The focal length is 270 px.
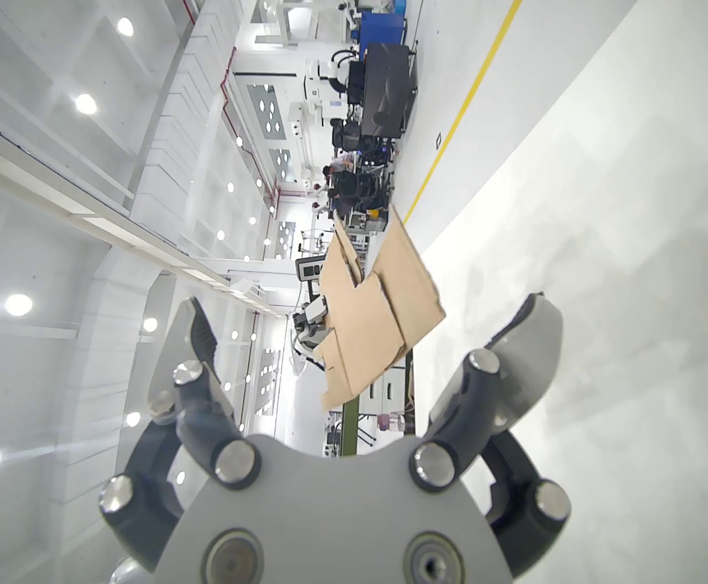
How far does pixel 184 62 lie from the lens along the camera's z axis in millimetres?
4704

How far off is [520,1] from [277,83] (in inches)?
254.95

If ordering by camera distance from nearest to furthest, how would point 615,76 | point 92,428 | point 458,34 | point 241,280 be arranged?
point 615,76 < point 458,34 < point 92,428 < point 241,280

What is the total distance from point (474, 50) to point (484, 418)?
2.651 meters

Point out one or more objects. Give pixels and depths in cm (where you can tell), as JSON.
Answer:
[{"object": "carton", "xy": [354, 338]}, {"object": "table", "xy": [581, 221], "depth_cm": 24.1}]

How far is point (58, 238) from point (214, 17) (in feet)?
17.278

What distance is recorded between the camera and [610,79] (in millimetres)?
205

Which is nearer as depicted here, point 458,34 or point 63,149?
point 458,34

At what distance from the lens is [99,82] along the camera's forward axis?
3513 mm

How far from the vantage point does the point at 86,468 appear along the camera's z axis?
10.911ft

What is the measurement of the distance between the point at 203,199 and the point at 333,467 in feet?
21.775

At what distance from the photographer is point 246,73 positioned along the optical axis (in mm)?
6277

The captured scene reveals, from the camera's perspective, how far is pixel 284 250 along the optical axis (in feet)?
24.702

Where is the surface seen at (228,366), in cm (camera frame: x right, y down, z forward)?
(-311.8, 230.5, 680.0)

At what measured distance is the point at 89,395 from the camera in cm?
352.9

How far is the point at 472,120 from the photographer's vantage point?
187.7cm

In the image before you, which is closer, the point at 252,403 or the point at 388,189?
the point at 388,189

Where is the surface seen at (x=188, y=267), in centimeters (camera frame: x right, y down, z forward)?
(-297.5, -19.6, 486.2)
